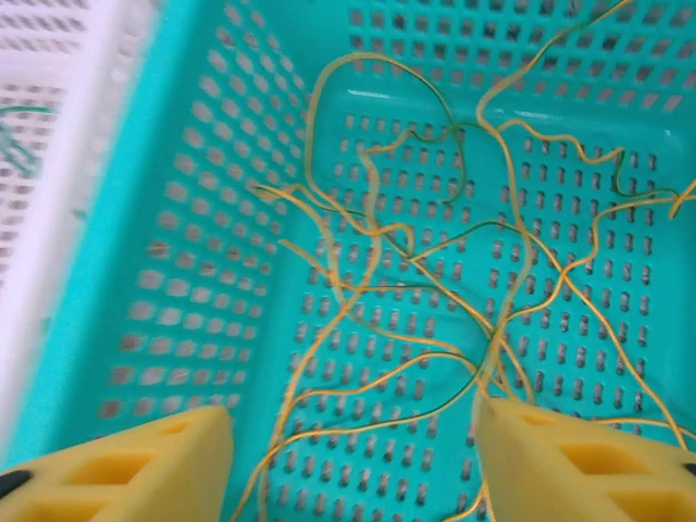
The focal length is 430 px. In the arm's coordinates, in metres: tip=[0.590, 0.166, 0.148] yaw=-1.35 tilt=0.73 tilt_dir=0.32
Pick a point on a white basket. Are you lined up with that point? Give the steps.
White basket: at (98, 40)
Spot straight below the gripper: (374, 403)
Offset right in the image ≈ -0.085 m
Offset up in the image ≈ 0.120 m
Image right, in the arm's axes = (cos(yaw), sin(yaw)) = (cos(-1.35), sin(-1.35)) = (0.219, -0.976)
Image up, in the arm's axes = (-sin(yaw), cos(yaw)) = (0.976, 0.219)
Move = offset right × image right + offset up × image up = -0.085 × (0.219, -0.976) + 0.120 × (0.976, 0.219) = (0.099, 0.109) m
New position = tip + move = (0.590, 0.166) + (0.099, 0.109) = (0.689, 0.275) m
Length of the move = √(0.099² + 0.109²) = 0.147 m
Lined up (within 0.02 m)? 0.147 ≥ 0.02, so no
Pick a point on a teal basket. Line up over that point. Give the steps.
Teal basket: at (187, 312)
Spot straight below the gripper: (374, 403)
Offset right in the image ≈ -0.067 m
Offset up in the image ≈ 0.036 m
Image right, in the arm's axes = (cos(yaw), sin(yaw)) = (cos(-1.35), sin(-1.35)) = (0.219, -0.976)
Image up, in the arm's axes = (-sin(yaw), cos(yaw)) = (0.976, 0.219)
Move = offset right × image right + offset up × image up = -0.067 × (0.219, -0.976) + 0.036 × (0.976, 0.219) = (0.020, 0.073) m
New position = tip + move = (0.590, 0.166) + (0.020, 0.073) = (0.610, 0.239) m
Length of the move = √(0.020² + 0.073²) = 0.076 m
Lined up before moving (within 0.02 m)? 0.076 ≥ 0.02, so no
